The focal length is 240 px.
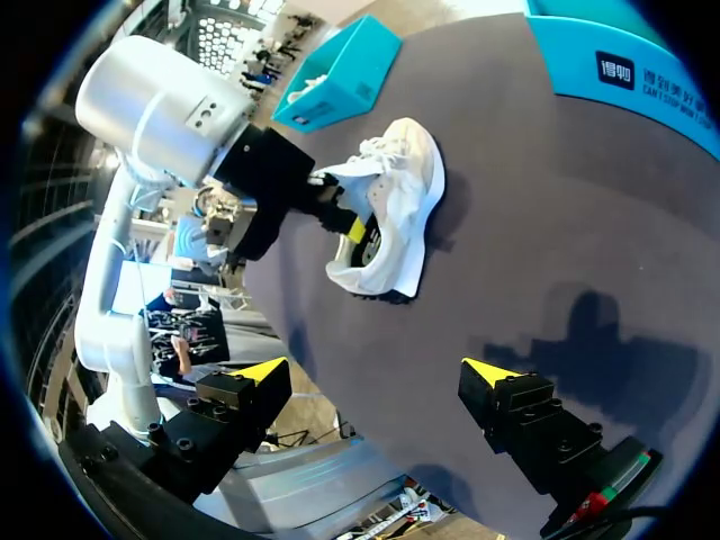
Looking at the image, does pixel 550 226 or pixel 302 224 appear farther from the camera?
pixel 302 224

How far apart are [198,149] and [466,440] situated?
0.423 m

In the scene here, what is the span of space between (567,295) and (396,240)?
0.214 metres

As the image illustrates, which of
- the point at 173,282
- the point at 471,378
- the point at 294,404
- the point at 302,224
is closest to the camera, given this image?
the point at 471,378

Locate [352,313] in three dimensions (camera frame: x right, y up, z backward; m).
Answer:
(-0.042, -0.066, -0.425)

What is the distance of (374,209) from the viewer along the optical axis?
0.878ft

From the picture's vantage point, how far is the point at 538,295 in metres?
0.220

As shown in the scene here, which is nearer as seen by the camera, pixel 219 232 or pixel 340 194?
pixel 340 194

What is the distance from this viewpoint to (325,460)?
0.520 metres

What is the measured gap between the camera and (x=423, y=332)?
1.049ft

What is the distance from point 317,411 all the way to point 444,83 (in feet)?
7.251

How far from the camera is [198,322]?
1.150 meters

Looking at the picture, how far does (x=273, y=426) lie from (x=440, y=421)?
3124 millimetres

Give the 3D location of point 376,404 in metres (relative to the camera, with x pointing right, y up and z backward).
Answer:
(0.001, -0.217, -0.361)

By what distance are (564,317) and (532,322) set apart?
1.54 inches

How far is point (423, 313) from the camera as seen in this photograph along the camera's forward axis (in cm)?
32.4

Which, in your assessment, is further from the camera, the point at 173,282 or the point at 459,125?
the point at 173,282

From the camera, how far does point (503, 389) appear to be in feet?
0.215

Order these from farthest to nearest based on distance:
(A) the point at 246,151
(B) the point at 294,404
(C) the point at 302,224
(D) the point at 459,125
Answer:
(B) the point at 294,404
(C) the point at 302,224
(D) the point at 459,125
(A) the point at 246,151

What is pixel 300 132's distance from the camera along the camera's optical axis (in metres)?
0.742

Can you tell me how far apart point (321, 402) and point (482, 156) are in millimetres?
2012

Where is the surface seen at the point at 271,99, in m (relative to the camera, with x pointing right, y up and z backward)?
(-2.638, 4.491, -4.320)

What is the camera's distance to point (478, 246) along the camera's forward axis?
278 mm
